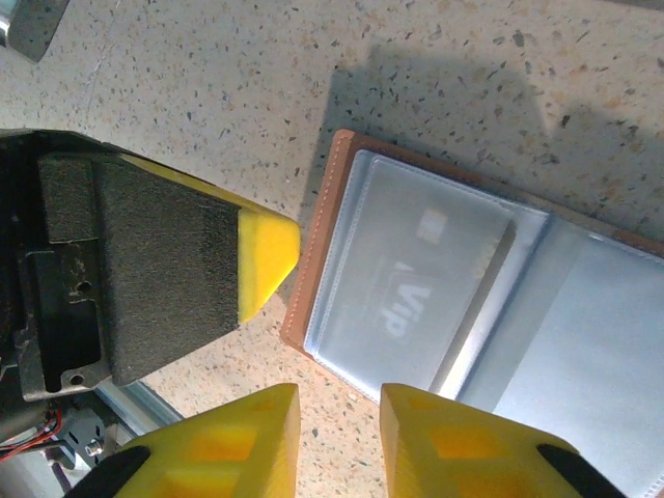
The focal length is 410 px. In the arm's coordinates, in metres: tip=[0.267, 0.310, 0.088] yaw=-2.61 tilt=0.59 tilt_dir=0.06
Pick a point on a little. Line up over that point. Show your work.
Little: at (399, 280)
Spot straight below the gripper: (432, 315)
Error right in the image ≈ -0.013 m
Error up in the image ≈ 0.012 m
Image right, in the arm's axes = (cos(yaw), sin(yaw)) = (cos(-2.61), sin(-2.61)) = (-0.862, -0.507)
Image up, in the arm's axes = (-sin(yaw), cos(yaw)) = (0.507, -0.862)
Move = error right × image right + error up × image up = -0.013 × (-0.862, -0.507) + 0.012 × (0.507, -0.862) = (0.017, -0.004) m
Target = tip + move = (0.267, 0.310) + (0.017, -0.004) = (0.284, 0.306) m
Length of the move = √(0.017² + (-0.004)²) = 0.017 m
Already lined up (within 0.02 m)? 0.017 < 0.02, so yes
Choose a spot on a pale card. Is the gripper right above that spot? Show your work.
Pale card: at (436, 280)
Spot straight below the gripper: (432, 315)
Error right in the image ≈ 0.001 m
Error up in the image ≈ 0.014 m
Image right, in the arm's axes = (cos(yaw), sin(yaw)) = (cos(-2.61), sin(-2.61)) = (-0.862, -0.507)
Image up, in the arm's axes = (-sin(yaw), cos(yaw)) = (0.507, -0.862)
Move = error right × image right + error up × image up = 0.001 × (-0.862, -0.507) + 0.014 × (0.507, -0.862) = (0.006, -0.013) m
Target = tip + move = (0.267, 0.310) + (0.006, -0.013) = (0.273, 0.297) m
Length of the move = √(0.006² + (-0.013)²) = 0.014 m
Lined up (within 0.02 m)? 0.014 < 0.02, so yes
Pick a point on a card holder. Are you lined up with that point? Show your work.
Card holder: at (581, 342)
Spot straight below the gripper: (432, 315)
Error right in the image ≈ 0.047 m
Error up in the image ≈ -0.001 m
Image right, in the arm's axes = (cos(yaw), sin(yaw)) = (cos(-2.61), sin(-2.61)) = (-0.862, -0.507)
Image up, in the arm's axes = (-sin(yaw), cos(yaw)) = (0.507, -0.862)
Move = error right × image right + error up × image up = 0.047 × (-0.862, -0.507) + (-0.001) × (0.507, -0.862) = (-0.041, -0.023) m
Target = tip + move = (0.267, 0.310) + (-0.041, -0.023) = (0.226, 0.287) m
Length of the move = √((-0.041)² + (-0.023)²) = 0.047 m
Lined up (within 0.02 m)? 0.047 ≥ 0.02, so no
